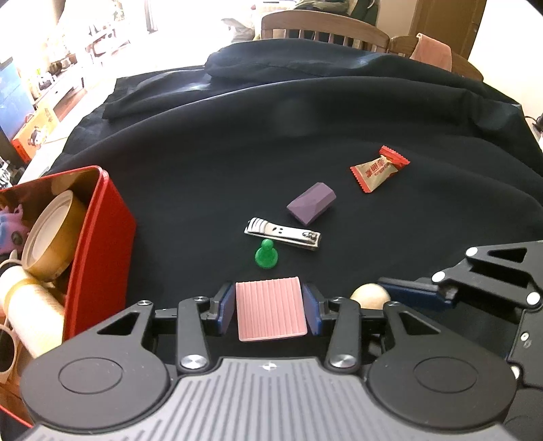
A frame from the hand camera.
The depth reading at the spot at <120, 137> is 20.3 cm.
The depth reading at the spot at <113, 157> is 20.7 cm.
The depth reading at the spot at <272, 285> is 13.9 cm.
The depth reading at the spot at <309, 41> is 31.9 cm.
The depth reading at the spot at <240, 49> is 30.4 cm.
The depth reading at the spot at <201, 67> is 34.9 cm.
